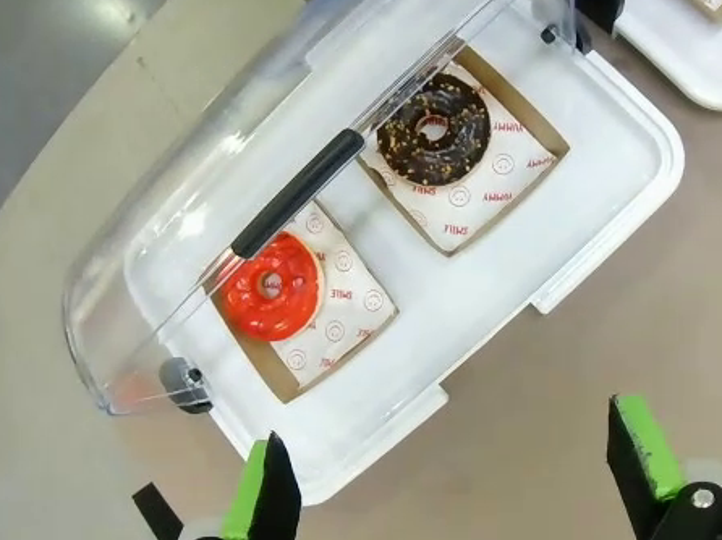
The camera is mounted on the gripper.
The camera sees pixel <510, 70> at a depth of 460 mm.
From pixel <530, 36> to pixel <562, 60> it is 35 mm.
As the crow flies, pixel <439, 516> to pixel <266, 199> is 320 mm.
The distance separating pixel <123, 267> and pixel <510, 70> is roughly 415 mm.
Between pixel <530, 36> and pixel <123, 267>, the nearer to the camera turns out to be pixel <530, 36>.
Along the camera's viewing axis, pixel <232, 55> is 1420 mm out.
